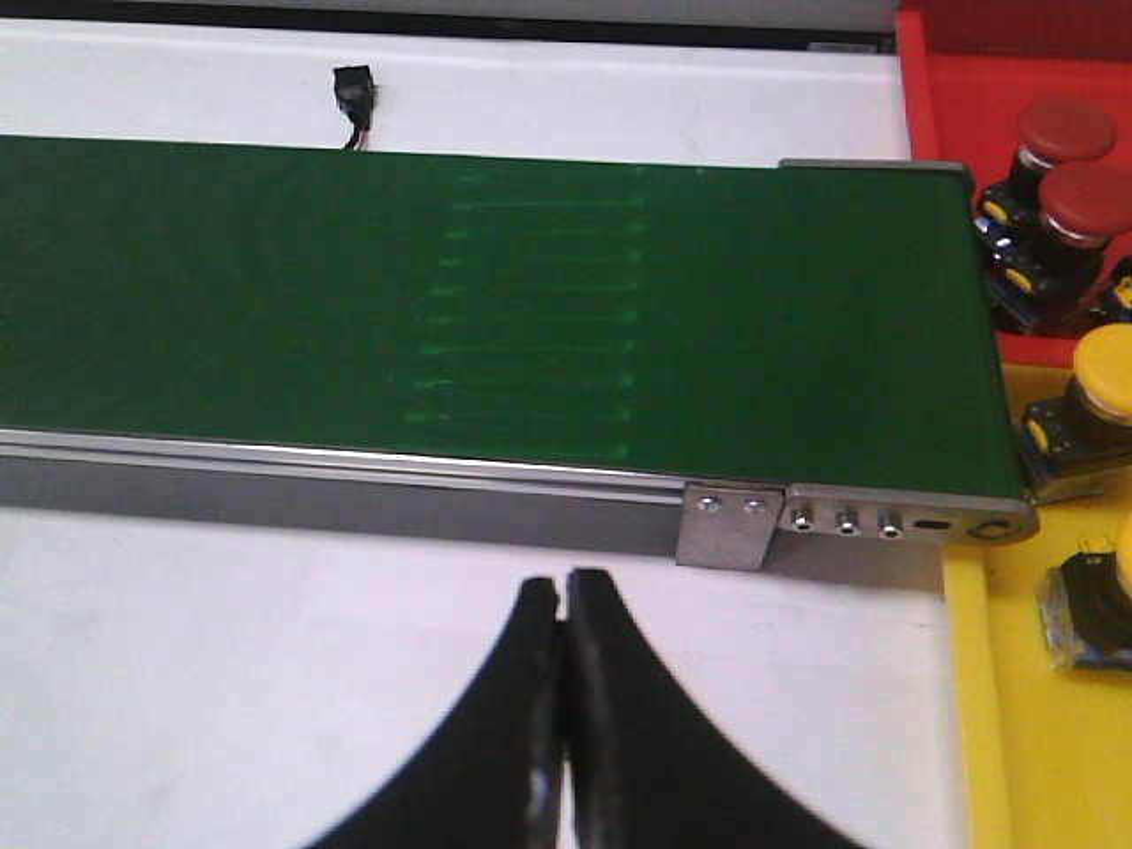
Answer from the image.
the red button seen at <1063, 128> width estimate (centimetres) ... 3.7
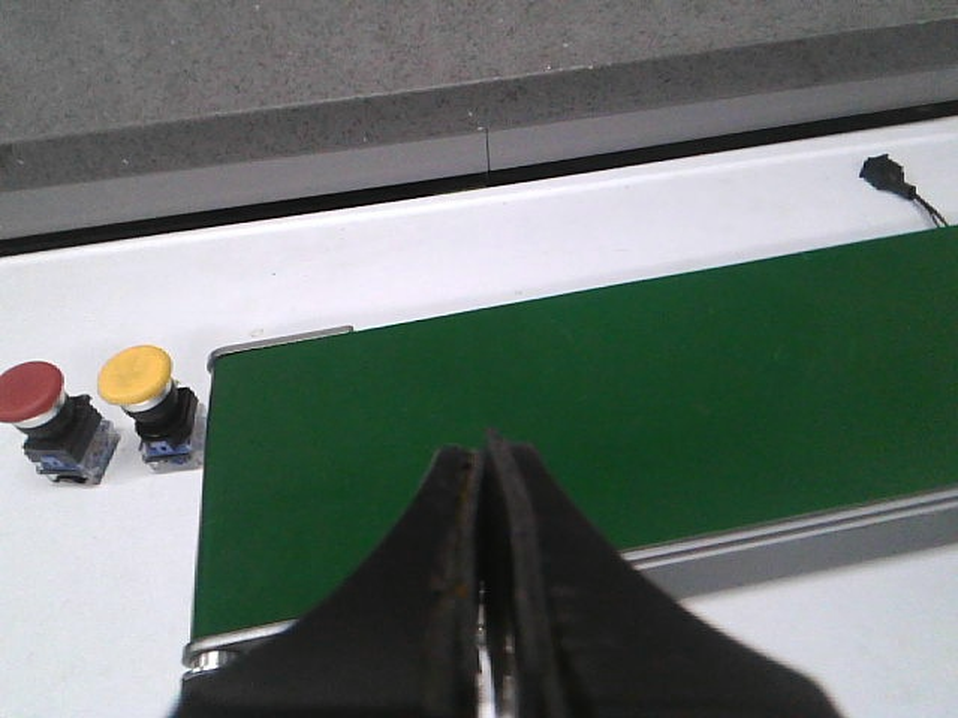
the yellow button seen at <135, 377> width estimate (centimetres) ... 3.7
